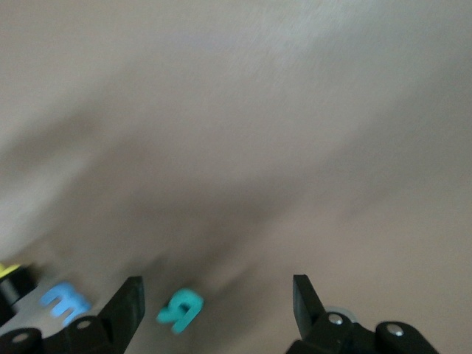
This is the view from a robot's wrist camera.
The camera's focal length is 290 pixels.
**Tell me how far into the scene the blue letter located at (66, 302) sits, measured from the camera. Measure in millimetres. No need to be exact. Write numbers in words.**
two hundred thirty-eight millimetres

**Should the TCP slide left or right to align with the blue letter located at (66, 302)?**
left

**In the gripper frame, how far must I translate up or down so I'm aligned with the blue letter located at (66, 302) (millimetres)? No need to be exact. Write numbers in words.**
fifty-four millimetres down

